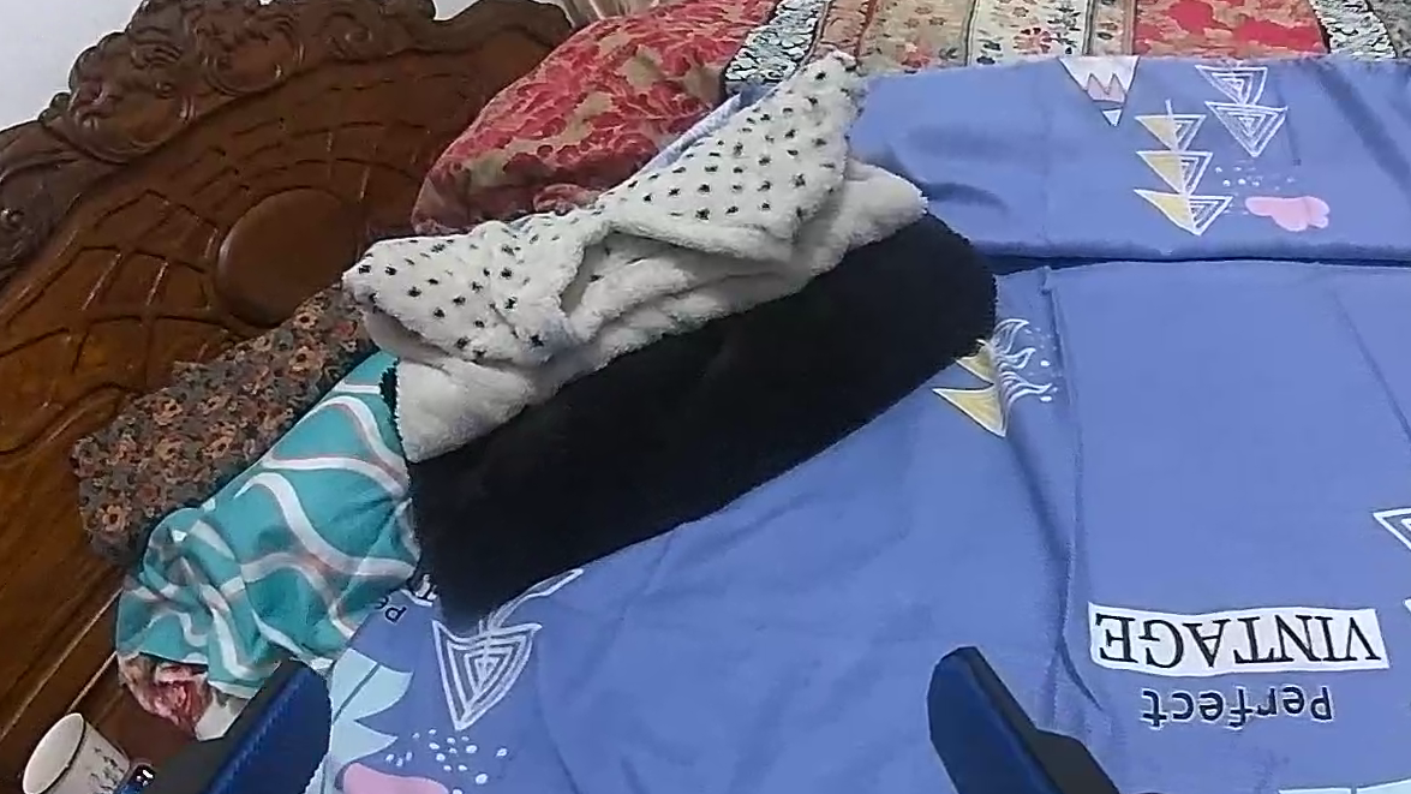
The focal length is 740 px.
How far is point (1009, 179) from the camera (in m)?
0.57
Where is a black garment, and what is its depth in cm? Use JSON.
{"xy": [676, 428], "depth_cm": 48.8}
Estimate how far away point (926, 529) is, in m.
0.40
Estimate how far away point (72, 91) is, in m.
0.59
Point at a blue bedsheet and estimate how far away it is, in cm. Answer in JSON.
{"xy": [1243, 499], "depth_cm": 30.0}
